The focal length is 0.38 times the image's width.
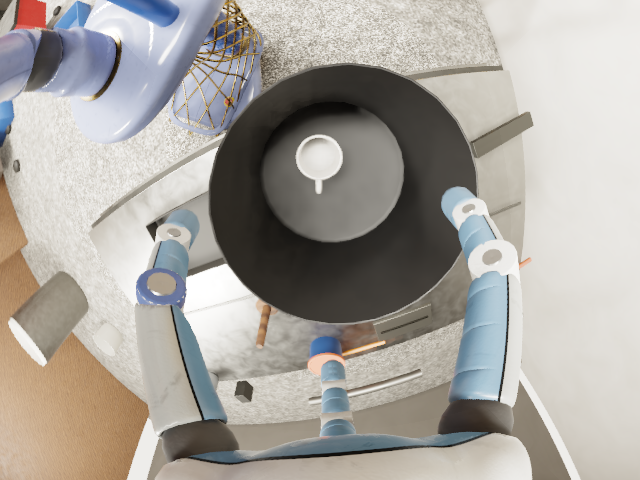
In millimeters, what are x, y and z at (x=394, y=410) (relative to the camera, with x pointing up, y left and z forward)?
(-2014, -880, 2292)

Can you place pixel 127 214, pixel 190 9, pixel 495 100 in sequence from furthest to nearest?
pixel 127 214
pixel 495 100
pixel 190 9

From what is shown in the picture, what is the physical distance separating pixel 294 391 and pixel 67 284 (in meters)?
2.58

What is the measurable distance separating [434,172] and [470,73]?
1.143ft

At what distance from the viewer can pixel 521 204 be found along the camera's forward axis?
585 mm

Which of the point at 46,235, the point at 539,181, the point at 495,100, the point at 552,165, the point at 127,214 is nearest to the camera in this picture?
the point at 495,100

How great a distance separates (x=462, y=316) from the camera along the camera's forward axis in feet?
2.53

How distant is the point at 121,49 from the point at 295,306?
0.60m

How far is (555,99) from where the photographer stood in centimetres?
69.6

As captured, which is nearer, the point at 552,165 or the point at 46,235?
the point at 552,165

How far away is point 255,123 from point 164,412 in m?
0.35

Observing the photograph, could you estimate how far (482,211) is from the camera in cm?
8.4

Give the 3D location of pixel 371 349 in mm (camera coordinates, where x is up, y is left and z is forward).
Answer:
(-398, -187, 810)

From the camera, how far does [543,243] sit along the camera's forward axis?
3.956ft

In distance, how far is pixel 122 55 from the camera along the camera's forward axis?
257mm

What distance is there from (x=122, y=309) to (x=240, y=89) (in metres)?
2.14

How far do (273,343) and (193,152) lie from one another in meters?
0.66

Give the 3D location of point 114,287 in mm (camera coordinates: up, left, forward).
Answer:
(-414, 1789, 1560)

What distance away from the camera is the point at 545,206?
110.3 centimetres

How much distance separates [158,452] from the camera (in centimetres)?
221.3

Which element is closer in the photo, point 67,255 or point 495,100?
point 495,100

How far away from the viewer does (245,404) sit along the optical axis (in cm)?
233.2

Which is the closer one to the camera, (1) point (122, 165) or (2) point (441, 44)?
(2) point (441, 44)
